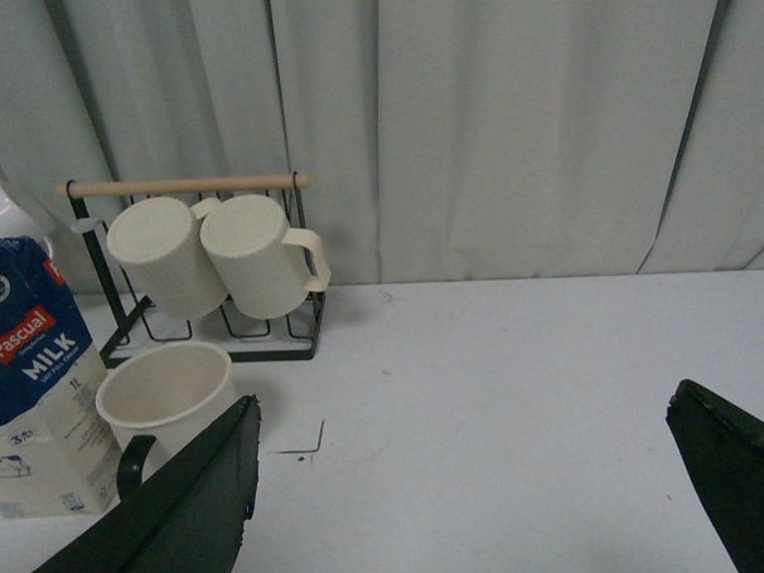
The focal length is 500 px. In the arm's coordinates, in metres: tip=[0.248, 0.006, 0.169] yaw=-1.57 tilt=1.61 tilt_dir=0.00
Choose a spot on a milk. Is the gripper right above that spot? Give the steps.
Milk: at (44, 367)
Where the gripper would land: below the image
Error right in the image ≈ -0.243 m
Error up in the image ≈ 0.178 m
Image right, in the arm's axes = (cos(yaw), sin(yaw)) = (cos(-1.57), sin(-1.57)) = (0.001, -1.000)
Image up, in the arm's axes = (-sin(yaw), cos(yaw)) = (1.000, 0.001)
Move = error right * image right + error up * image up = -0.243 * (0.001, -1.000) + 0.178 * (1.000, 0.001) = (0.178, 0.243) m
Target = tip + move = (0.248, 0.006) + (0.178, 0.243) = (0.426, 0.249) m
Length of the move = sqrt(0.178^2 + 0.243^2) = 0.301 m
Lined up (within 0.02 m)? 0.301 >= 0.02, so no
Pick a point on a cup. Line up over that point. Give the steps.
Cup: at (168, 385)
Where the gripper would land: below the image
Error right in the image ≈ -0.212 m
Error up in the image ≈ 0.251 m
Image right, in the arm's axes = (cos(yaw), sin(yaw)) = (cos(-1.57), sin(-1.57)) = (0.001, -1.000)
Image up, in the arm's axes = (-sin(yaw), cos(yaw)) = (1.000, 0.001)
Move = error right * image right + error up * image up = -0.212 * (0.001, -1.000) + 0.251 * (1.000, 0.001) = (0.251, 0.212) m
Target = tip + move = (0.248, 0.006) + (0.251, 0.212) = (0.499, 0.218) m
Length of the move = sqrt(0.251^2 + 0.212^2) = 0.329 m
Lined up to begin with (within 0.02 m)? 0.329 >= 0.02, so no
